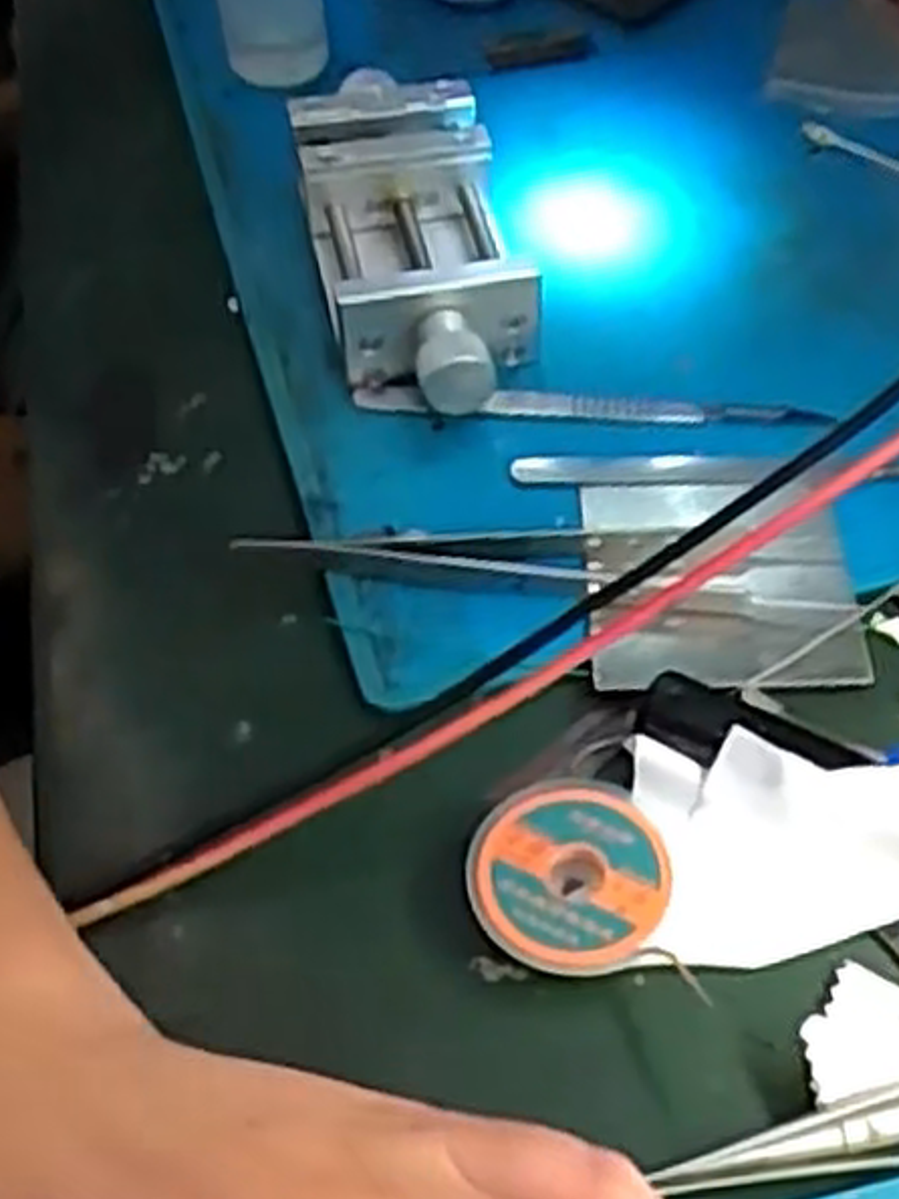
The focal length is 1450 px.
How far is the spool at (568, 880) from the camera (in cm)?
31.6
